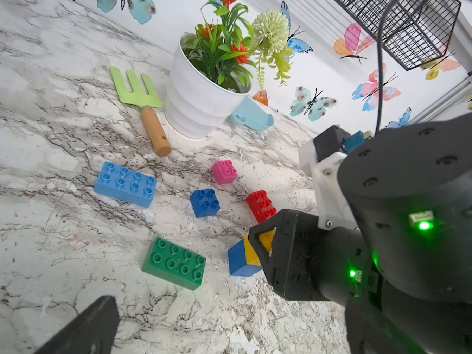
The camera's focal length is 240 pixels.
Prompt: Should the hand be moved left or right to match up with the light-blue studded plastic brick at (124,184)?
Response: left

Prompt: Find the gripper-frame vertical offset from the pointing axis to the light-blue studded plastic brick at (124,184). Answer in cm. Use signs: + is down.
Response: 4.7

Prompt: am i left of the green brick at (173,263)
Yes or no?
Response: No.

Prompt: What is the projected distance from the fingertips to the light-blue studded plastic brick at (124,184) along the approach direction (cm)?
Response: 17.6

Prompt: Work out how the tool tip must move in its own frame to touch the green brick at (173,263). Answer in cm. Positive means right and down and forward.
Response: [-6.0, 10.9, 12.3]

